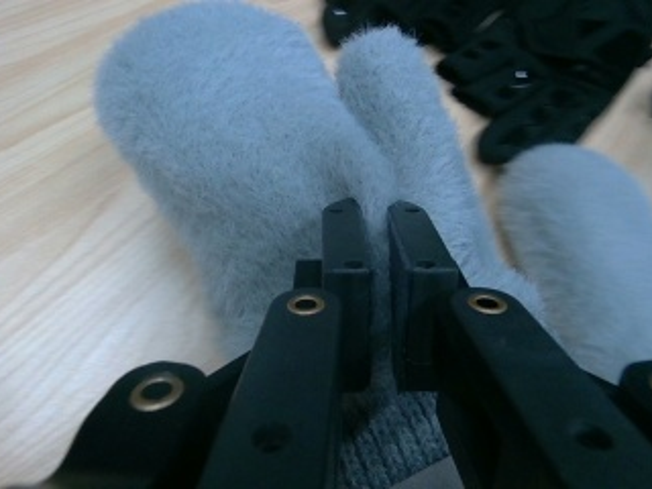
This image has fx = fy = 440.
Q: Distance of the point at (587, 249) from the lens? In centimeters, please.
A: I'd say 18.5 cm.
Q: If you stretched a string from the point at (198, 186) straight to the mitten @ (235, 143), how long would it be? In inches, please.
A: It comes to 0.7 in.
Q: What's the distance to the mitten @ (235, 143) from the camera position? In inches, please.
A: Somewhere near 5.3 in.
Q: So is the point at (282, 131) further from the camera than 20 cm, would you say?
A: no
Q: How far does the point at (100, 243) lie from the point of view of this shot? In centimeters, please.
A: It's roughly 20.2 cm from the lens.
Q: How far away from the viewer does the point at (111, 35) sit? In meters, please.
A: 0.262 m, roughly.
